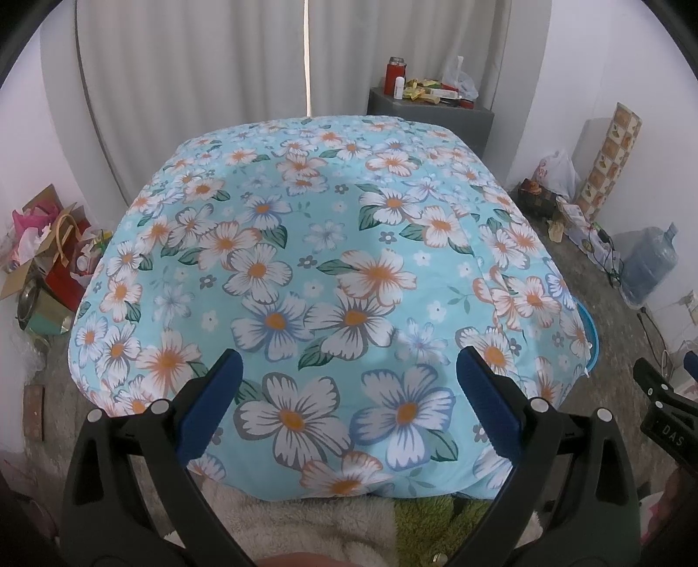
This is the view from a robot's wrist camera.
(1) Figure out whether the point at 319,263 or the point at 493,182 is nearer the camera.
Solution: The point at 319,263
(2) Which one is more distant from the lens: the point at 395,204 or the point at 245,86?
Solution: The point at 245,86
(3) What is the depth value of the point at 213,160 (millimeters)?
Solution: About 382 millimeters
